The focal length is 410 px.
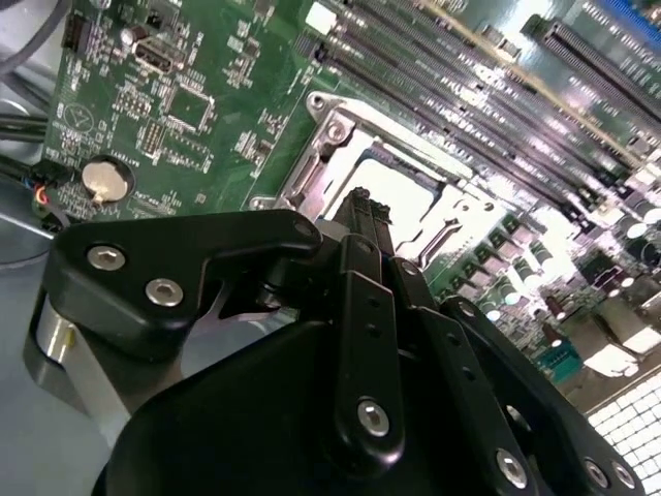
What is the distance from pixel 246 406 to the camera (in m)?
0.063

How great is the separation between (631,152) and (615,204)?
0.022 m

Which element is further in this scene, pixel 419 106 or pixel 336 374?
pixel 419 106

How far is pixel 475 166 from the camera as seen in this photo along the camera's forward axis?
0.182m

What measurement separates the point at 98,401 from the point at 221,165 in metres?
0.134

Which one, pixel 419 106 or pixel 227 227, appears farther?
pixel 419 106

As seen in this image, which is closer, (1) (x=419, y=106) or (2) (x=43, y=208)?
(1) (x=419, y=106)

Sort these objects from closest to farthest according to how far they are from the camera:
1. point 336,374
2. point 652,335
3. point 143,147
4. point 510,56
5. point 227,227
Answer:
point 336,374 → point 227,227 → point 510,56 → point 143,147 → point 652,335

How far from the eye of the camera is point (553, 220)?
0.199m

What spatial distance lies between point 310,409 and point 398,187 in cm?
13.0

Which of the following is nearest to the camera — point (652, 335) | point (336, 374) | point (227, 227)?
point (336, 374)

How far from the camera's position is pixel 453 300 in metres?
0.120

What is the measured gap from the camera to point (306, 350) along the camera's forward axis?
0.261 feet

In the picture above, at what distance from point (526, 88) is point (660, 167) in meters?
0.079

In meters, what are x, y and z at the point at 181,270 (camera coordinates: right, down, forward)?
(-0.028, 0.005, 0.078)

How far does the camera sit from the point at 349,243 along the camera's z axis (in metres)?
0.116

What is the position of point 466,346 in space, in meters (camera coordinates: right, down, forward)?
(0.030, 0.022, 0.090)

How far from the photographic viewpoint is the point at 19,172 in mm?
203

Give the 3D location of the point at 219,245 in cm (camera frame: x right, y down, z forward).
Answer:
(-2.4, 0.0, 9.0)

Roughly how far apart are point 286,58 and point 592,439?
0.154 m

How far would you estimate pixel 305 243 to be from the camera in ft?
0.367

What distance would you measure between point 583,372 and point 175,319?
0.250 meters

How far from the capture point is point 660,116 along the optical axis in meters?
0.160
